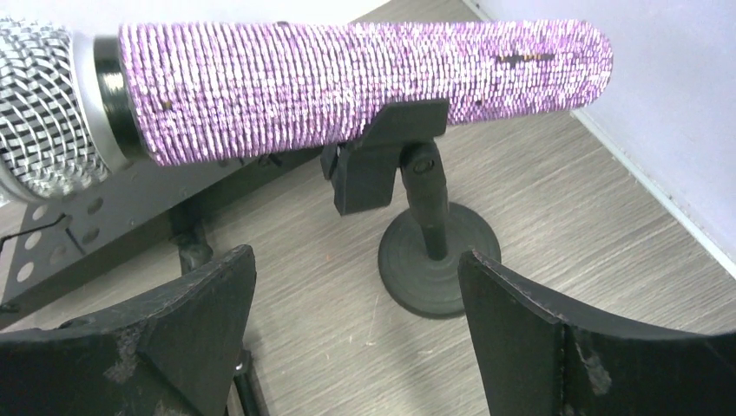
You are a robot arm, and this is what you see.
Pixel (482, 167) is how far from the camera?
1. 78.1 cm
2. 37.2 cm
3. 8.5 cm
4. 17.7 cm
2
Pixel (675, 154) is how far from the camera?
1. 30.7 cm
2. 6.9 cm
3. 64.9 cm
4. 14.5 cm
1
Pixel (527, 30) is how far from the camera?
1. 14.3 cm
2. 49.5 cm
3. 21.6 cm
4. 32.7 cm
1
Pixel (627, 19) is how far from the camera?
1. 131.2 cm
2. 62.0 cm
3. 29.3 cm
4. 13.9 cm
3
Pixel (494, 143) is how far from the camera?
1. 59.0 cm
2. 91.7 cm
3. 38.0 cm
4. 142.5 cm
3
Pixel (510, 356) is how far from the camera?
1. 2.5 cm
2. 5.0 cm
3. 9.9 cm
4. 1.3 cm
3
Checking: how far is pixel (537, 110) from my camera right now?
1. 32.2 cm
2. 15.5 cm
2
